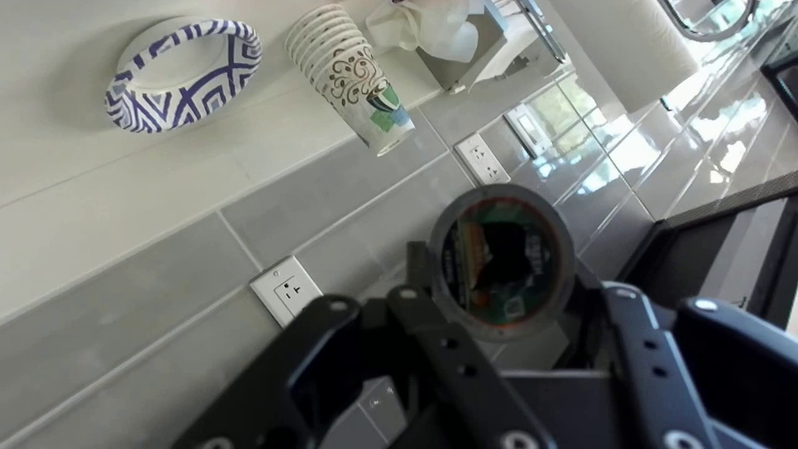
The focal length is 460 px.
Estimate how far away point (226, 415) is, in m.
0.082
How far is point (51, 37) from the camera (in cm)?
32.5
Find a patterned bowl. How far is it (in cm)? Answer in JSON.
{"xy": [189, 63], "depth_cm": 44.1}
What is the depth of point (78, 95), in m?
0.394
